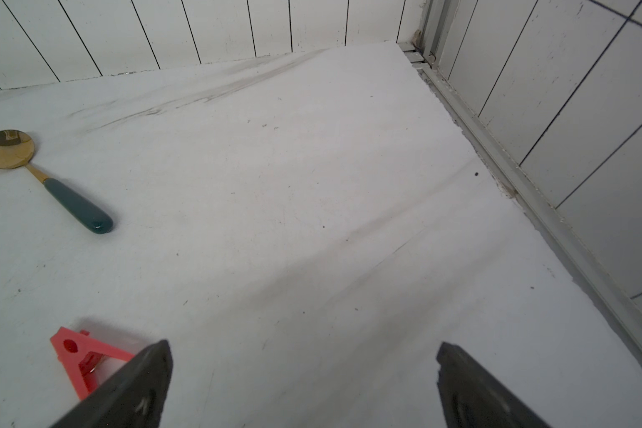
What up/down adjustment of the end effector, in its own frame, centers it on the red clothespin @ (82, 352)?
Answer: The gripper should go 5.1 cm down.
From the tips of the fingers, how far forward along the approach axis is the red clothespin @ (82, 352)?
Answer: I'd say 4.0 cm.
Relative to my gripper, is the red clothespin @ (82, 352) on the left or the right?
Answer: The red clothespin @ (82, 352)? left.
